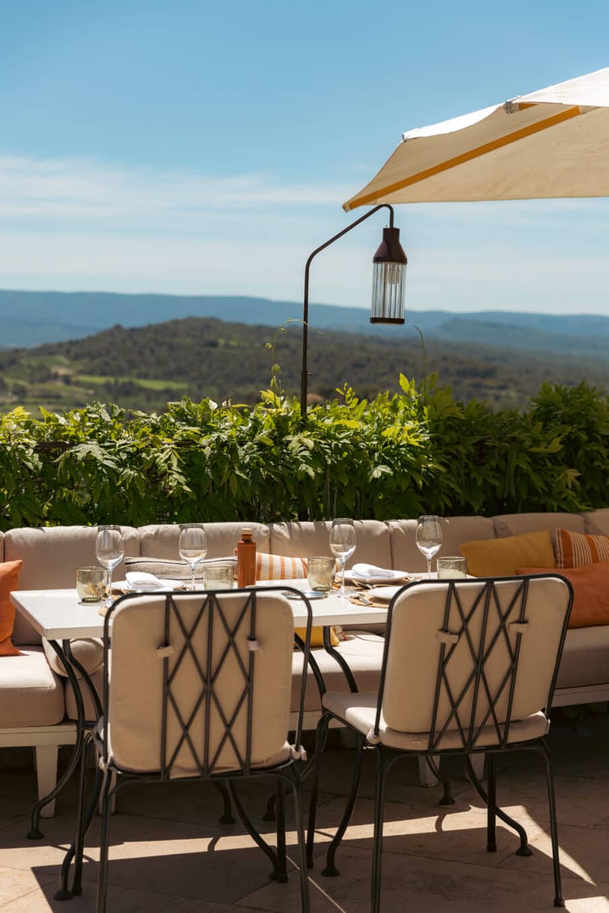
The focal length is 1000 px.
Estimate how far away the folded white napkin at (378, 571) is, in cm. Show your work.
Endpoints: (350, 570), (408, 574)
Real span ≈ 20.1 cm
Apparent span = √((408 - 350)² + (574 - 570)²) = 58 px
Distance from the camera = focal length · real span / apparent span = 1000 · 20.1 / 58 = 346.6 cm
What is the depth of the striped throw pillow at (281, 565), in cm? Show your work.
Endpoints: (256, 566), (307, 566)
Real span ≈ 20.6 cm
Apparent span = 307 - 256 = 51 px
Distance from the camera = focal length · real span / apparent span = 1000 · 20.6 / 51 = 403.9 cm
